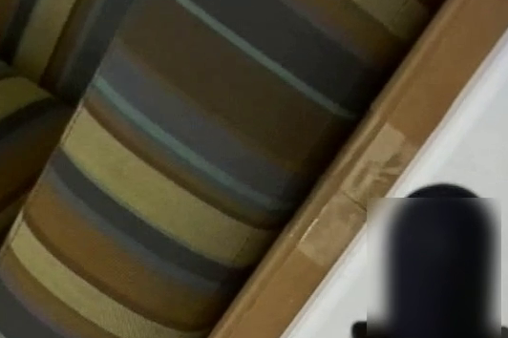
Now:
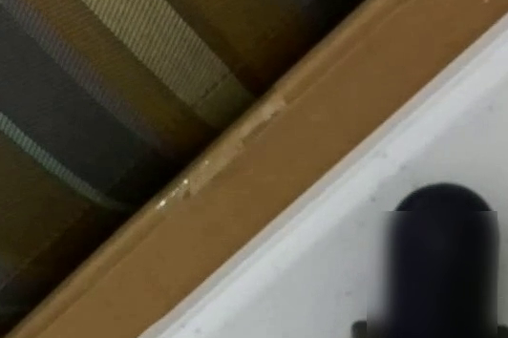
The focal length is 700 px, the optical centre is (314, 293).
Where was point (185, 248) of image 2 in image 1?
out of view
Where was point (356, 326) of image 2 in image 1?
on the gripper
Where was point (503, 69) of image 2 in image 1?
out of view
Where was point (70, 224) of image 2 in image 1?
out of view
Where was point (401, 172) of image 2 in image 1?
out of view
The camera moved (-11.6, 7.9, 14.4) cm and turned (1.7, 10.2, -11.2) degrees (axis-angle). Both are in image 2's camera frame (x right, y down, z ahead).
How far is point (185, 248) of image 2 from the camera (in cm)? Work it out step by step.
In image 1: out of view, so can't triangulate
Depth ≈ 19.6 cm
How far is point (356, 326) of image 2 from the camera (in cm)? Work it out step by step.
In image 1: it moves with the camera, so can't triangulate
Depth ≈ 16.1 cm
